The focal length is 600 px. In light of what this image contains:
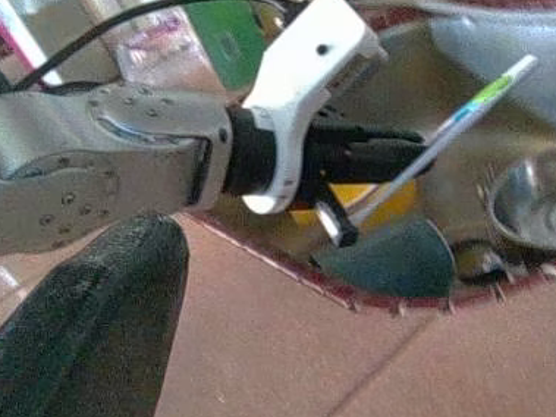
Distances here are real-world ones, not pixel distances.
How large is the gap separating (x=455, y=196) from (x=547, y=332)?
1.243ft

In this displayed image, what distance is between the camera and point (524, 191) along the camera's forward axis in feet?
1.641

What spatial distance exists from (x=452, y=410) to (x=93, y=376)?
14.7 cm

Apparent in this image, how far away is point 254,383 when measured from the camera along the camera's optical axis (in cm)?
24.0

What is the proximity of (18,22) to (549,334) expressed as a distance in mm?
859

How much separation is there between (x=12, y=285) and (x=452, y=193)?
1.261 feet

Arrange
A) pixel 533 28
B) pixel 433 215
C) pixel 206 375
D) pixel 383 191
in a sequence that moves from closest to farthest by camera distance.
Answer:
pixel 206 375 < pixel 383 191 < pixel 533 28 < pixel 433 215

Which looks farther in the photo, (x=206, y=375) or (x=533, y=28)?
(x=533, y=28)

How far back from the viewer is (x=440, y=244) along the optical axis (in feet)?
1.371

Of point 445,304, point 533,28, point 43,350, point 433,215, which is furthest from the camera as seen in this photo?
point 433,215

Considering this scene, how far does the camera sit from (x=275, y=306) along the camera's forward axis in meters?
0.278

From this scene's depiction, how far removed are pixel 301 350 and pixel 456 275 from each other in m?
0.217

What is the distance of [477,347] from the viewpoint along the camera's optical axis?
20.0 centimetres

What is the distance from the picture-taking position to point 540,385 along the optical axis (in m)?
0.177

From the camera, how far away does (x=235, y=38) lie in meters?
0.583

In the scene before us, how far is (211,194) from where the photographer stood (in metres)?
0.289

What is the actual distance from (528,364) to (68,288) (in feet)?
0.521

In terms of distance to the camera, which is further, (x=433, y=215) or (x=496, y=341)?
(x=433, y=215)

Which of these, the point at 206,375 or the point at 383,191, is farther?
the point at 383,191

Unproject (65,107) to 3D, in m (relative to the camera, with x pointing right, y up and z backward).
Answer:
(-0.087, 0.041, -0.252)

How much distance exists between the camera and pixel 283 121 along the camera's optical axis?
287 mm

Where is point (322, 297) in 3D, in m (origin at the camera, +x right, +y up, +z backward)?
(0.020, -0.040, -0.266)

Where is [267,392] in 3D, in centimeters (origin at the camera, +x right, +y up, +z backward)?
(-0.4, -7.2, -23.3)
